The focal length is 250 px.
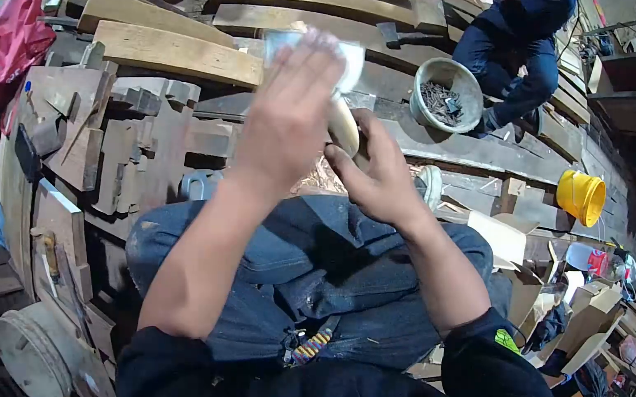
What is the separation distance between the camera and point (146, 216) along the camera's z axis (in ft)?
0.943

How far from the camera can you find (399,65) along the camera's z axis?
2.833 feet

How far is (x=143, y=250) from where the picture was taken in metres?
0.256

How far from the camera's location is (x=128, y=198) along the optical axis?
48.6 centimetres

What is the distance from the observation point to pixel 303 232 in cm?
40.7

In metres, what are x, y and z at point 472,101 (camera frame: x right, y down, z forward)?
(0.584, -0.364, 0.778)

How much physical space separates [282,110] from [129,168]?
1.598 ft

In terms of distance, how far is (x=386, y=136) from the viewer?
0.233m

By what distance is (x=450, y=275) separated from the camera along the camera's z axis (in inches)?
10.09

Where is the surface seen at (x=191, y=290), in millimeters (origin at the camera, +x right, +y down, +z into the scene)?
(-128, 94, 222)

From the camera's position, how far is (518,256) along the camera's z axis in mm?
518

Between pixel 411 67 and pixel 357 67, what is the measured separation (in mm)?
846

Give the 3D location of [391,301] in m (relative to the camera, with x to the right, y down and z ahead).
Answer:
(0.122, 0.171, 0.385)

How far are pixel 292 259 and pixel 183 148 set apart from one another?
0.587m

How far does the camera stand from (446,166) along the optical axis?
0.951 meters
